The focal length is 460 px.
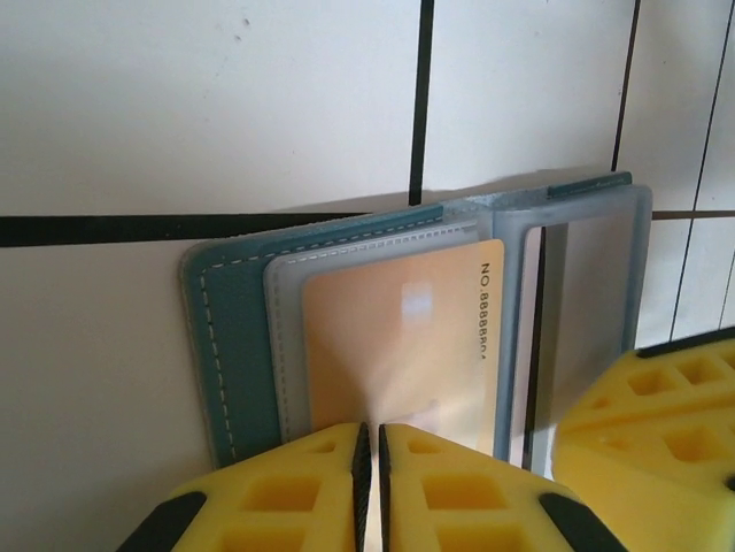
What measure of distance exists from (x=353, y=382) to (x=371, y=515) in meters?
0.035

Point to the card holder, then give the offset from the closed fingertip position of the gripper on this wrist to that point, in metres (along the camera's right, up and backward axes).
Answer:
(231, 345), offset (-0.024, 0.023, 0.017)

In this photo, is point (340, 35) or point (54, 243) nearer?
point (54, 243)

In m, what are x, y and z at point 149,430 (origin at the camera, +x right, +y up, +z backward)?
(-0.035, -0.025, -0.074)

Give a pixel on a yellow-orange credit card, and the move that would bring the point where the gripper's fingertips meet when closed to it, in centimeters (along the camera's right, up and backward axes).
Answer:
(402,335), offset (0.6, 2.2, -0.1)

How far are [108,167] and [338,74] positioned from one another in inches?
1.71

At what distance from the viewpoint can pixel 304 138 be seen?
0.270 feet

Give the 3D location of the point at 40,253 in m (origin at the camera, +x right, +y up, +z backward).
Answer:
(-0.044, 0.003, -0.060)

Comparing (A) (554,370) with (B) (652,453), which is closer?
(B) (652,453)

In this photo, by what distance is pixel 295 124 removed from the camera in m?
0.081

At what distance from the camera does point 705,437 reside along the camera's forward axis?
0.100 meters

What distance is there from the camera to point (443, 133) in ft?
0.343

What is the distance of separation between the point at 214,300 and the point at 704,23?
23.3cm

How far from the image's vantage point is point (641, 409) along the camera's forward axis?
11.2cm

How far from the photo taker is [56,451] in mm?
66

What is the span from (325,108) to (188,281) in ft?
0.131

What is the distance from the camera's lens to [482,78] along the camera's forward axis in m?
0.109

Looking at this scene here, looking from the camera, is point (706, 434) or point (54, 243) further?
point (706, 434)

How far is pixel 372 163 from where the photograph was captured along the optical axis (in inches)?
3.66
